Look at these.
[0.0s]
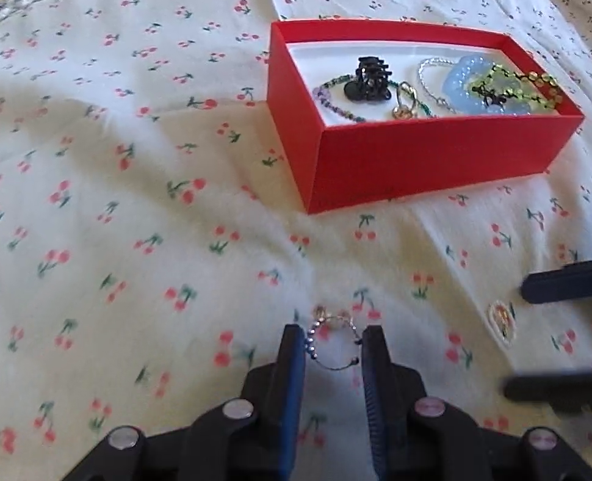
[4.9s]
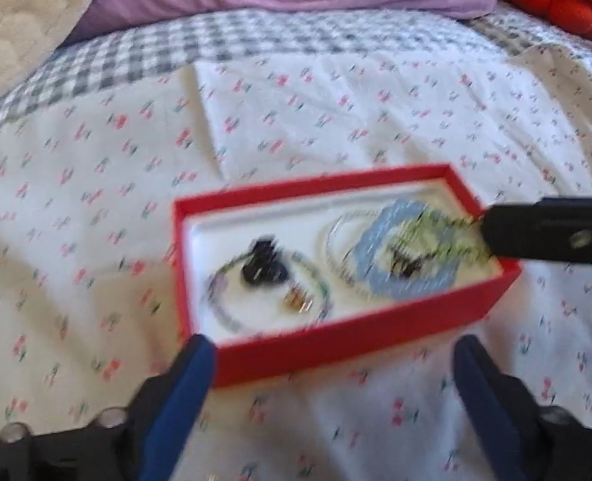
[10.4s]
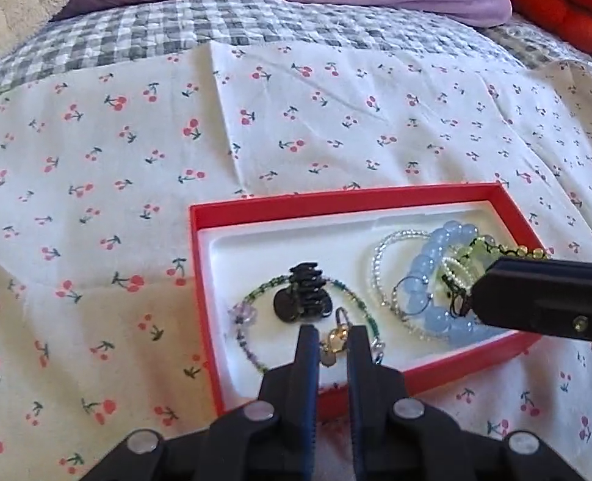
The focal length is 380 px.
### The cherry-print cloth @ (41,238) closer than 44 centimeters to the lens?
Yes

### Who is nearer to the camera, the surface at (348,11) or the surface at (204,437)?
surface at (204,437)

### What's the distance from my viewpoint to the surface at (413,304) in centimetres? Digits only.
16

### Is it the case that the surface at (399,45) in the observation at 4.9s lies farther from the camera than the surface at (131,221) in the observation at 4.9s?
Yes

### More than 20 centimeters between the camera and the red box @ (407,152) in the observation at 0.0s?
No

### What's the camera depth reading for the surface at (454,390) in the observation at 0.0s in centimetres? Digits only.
14

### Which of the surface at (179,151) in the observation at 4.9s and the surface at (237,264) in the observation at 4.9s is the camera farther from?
surface at (179,151) in the observation at 4.9s

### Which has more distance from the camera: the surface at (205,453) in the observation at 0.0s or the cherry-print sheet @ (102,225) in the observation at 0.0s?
cherry-print sheet @ (102,225) in the observation at 0.0s

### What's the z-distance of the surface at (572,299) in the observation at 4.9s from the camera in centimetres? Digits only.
22

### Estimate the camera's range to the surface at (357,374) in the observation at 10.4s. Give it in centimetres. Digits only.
9

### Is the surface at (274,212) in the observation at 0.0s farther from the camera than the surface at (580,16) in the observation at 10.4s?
No

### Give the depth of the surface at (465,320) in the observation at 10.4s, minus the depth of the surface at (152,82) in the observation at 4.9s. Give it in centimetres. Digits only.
-15

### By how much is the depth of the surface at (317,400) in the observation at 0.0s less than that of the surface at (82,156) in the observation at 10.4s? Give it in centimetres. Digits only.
10

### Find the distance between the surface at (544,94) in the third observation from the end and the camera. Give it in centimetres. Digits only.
19

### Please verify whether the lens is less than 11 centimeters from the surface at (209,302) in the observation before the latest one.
No

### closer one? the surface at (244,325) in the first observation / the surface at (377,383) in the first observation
surface at (377,383) in the first observation

